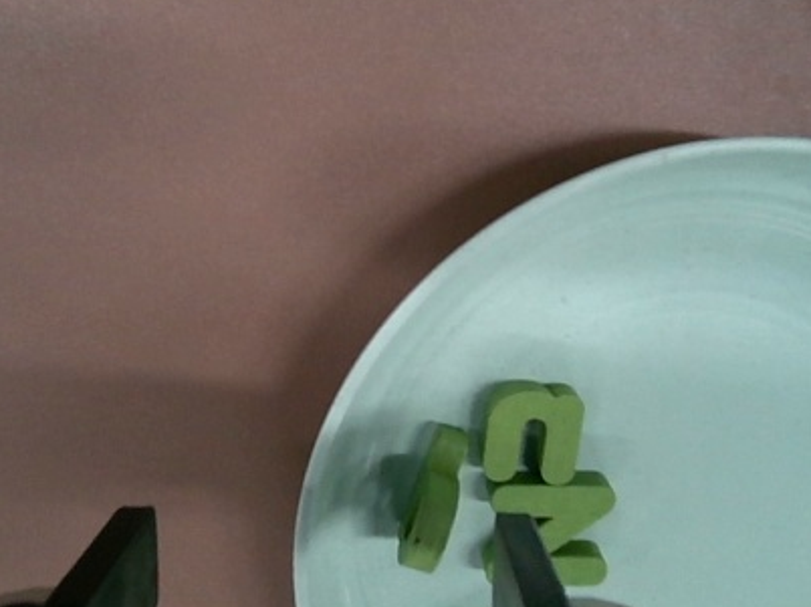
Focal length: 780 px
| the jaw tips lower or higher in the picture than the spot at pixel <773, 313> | lower |
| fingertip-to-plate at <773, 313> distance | 12.2 centimetres |
